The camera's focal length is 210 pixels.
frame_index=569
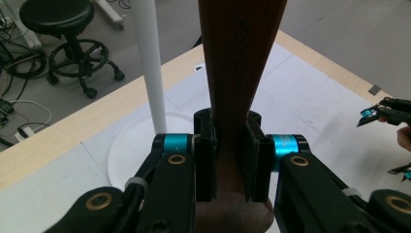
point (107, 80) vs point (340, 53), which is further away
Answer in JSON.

{"estimate": "point (340, 53)"}

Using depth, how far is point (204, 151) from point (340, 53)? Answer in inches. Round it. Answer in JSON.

{"estimate_in": 83}

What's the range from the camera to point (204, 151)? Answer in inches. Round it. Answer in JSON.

{"estimate_in": 3}

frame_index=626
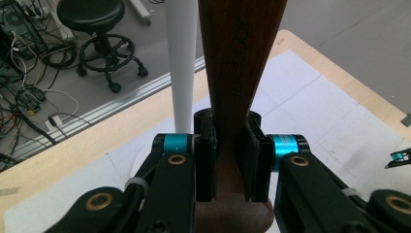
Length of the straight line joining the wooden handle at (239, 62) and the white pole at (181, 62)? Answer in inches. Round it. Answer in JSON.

{"estimate_in": 4}

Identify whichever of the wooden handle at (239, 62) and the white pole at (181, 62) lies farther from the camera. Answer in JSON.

{"estimate": "white pole"}

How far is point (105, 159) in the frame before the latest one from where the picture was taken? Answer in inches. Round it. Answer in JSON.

{"estimate_in": 16}

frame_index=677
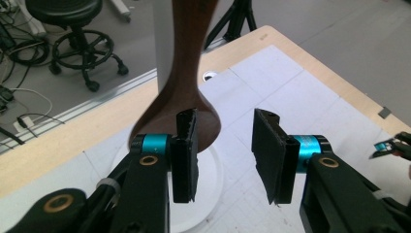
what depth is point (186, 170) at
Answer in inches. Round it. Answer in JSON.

{"estimate_in": 3}

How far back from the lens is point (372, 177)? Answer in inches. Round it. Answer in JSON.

{"estimate_in": 18}

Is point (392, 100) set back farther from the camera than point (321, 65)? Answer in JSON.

{"estimate": true}

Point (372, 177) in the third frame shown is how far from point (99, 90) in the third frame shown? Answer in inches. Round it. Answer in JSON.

{"estimate_in": 52}

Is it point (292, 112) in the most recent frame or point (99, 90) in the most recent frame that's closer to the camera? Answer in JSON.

{"estimate": "point (292, 112) in the most recent frame"}

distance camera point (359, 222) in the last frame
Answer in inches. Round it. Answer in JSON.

{"estimate_in": 2}

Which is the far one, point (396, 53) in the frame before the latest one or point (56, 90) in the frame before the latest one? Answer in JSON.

{"estimate": "point (396, 53) in the frame before the latest one"}

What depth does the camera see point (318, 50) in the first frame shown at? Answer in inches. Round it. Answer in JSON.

{"estimate_in": 69}

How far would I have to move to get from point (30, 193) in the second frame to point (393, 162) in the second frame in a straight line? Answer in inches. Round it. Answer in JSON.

{"estimate_in": 26}

